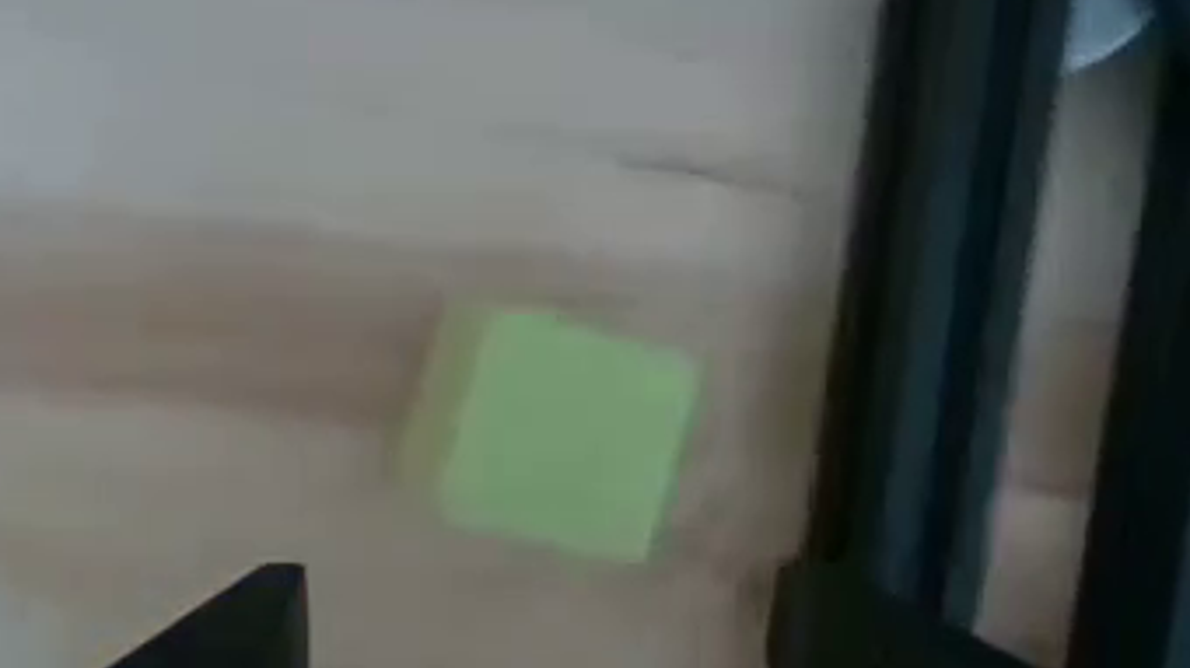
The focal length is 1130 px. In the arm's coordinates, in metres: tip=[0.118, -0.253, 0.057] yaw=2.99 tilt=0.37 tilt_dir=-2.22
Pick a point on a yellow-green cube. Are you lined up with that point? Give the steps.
Yellow-green cube: at (551, 431)
Where the gripper would land: (429, 528)
Offset right in the picture: about 0.011 m
Offset up in the picture: about 0.016 m
Picture right, in the arm's axes = (cos(yaw), sin(yaw)) = (cos(2.99), sin(2.99)) = (-0.989, 0.151)
Picture up, in the arm's axes = (-sin(yaw), cos(yaw)) = (-0.151, -0.989)
Move = offset right * picture right + offset up * picture up = 0.011 * (-0.989, 0.151) + 0.016 * (-0.151, -0.989) = (-0.013, -0.014) m
Target = tip + move = (0.118, -0.253) + (-0.013, -0.014) = (0.105, -0.267) m
Distance to move = sqrt((-0.013)^2 + (-0.014)^2) = 0.019 m
Lined up (within 0.02 m)? 0.019 < 0.02, so yes
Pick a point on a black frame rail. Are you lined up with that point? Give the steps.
Black frame rail: at (939, 309)
Where the gripper would land: (429, 528)
Offset right in the picture: about 0.074 m
Offset up in the picture: about 0.034 m
Picture right, in the arm's axes = (cos(yaw), sin(yaw)) = (cos(2.99), sin(2.99)) = (-0.989, 0.151)
Picture up, in the arm's axes = (-sin(yaw), cos(yaw)) = (-0.151, -0.989)
Move = offset right * picture right + offset up * picture up = 0.074 * (-0.989, 0.151) + 0.034 * (-0.151, -0.989) = (-0.078, -0.022) m
Target = tip + move = (0.118, -0.253) + (-0.078, -0.022) = (0.040, -0.275) m
Distance to move = sqrt((-0.078)^2 + (-0.022)^2) = 0.081 m
Lined up (within 0.02 m)? 0.081 >= 0.02, so no
